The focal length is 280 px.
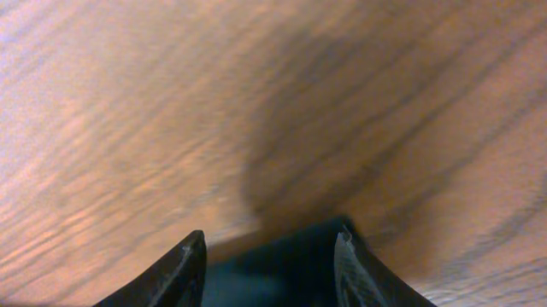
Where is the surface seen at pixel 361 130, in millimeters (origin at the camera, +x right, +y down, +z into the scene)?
(35, -9, 108)

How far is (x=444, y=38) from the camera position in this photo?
10.0cm

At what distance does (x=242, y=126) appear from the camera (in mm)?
126

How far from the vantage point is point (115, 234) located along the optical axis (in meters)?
0.149

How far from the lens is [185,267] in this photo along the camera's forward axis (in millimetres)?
72

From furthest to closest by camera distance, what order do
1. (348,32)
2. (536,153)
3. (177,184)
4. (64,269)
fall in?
(64,269), (177,184), (348,32), (536,153)

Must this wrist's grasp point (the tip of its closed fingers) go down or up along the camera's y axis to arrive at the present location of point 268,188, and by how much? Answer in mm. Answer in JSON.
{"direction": "up", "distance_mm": 19}

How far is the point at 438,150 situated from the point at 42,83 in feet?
0.732

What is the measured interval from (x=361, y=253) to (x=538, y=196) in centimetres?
6.5

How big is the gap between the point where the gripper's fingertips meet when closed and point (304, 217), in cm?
2.5

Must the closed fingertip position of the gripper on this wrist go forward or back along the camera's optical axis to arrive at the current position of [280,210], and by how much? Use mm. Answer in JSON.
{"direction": "forward", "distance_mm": 23}

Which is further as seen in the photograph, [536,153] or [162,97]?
[162,97]

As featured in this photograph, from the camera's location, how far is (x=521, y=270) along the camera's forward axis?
0.295ft

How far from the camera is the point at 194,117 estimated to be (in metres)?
0.135

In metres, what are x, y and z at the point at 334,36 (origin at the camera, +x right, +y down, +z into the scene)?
(0.026, -0.048, 0.113)

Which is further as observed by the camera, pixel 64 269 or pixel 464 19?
pixel 64 269

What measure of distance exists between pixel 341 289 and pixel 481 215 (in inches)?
2.16

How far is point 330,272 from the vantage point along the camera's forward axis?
110mm

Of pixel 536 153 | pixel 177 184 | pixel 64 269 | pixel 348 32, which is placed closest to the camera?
pixel 536 153

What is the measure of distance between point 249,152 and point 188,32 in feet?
0.228

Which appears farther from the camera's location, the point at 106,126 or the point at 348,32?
the point at 106,126

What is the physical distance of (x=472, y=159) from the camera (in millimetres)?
96

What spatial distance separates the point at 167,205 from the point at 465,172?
12.8 cm

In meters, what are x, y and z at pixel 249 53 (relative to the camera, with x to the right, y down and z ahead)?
(-0.010, -0.045, 0.126)

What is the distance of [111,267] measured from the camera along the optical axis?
14.9cm

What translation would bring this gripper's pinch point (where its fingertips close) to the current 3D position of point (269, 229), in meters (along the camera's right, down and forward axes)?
(0.000, -0.001, 0.025)

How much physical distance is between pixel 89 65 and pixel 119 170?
2.61 inches
